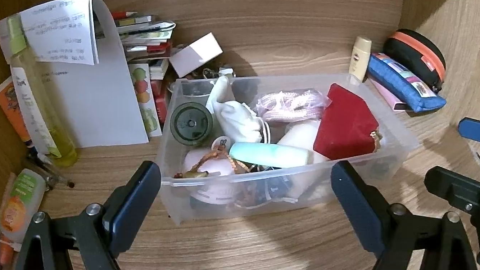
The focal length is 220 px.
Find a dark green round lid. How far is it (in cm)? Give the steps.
Location: (191, 124)
Edges: (169, 123), (212, 123)
Size in the image = 212 − 169 = 43 px
Real size ≈ 4.1 cm
Depth = focal length × real size / size in the image = 220 × 4.1 / 43 = 21.0 cm
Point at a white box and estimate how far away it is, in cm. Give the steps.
Location: (195, 54)
Edges: (173, 68), (217, 41)
Size in the image = √((217 − 173)² + (68 − 41)²) = 52 px
Real size ≈ 7.2 cm
Depth = focal length × real size / size in the image = 220 × 7.2 / 52 = 30.5 cm
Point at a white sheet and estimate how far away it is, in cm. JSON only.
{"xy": [102, 99], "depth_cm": 24.2}
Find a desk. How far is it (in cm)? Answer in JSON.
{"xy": [246, 257], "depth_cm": 16.5}
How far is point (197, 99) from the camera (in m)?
0.296
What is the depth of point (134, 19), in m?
0.273
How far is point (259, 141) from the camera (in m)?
0.221
